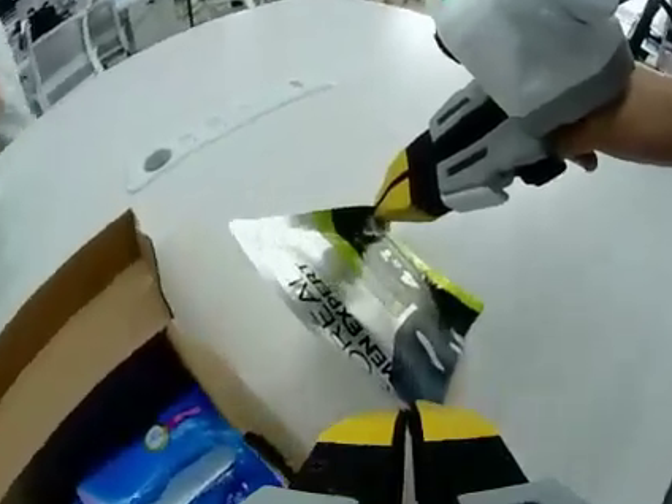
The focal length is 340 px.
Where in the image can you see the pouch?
[363,308]

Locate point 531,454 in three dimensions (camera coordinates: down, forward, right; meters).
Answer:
(0.132, 0.161, 0.120)

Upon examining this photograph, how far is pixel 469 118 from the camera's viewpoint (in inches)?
6.59

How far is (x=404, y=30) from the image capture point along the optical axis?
572 millimetres

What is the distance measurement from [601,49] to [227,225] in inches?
11.16

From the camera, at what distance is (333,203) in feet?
0.955

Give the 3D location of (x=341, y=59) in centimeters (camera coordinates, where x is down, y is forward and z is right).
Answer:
(-30.6, 47.7, -0.3)

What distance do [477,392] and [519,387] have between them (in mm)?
31

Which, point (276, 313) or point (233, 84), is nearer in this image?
point (276, 313)

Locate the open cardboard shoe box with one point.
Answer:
[51, 319]

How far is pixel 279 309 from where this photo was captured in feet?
0.775

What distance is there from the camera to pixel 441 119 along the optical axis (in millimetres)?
187

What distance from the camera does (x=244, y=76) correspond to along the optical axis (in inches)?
18.01

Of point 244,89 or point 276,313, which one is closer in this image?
point 276,313

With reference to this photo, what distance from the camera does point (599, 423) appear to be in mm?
161

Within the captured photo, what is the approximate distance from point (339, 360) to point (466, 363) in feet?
0.277

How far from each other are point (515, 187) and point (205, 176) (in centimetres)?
31.4

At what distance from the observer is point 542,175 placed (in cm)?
14.0

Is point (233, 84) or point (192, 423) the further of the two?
point (233, 84)
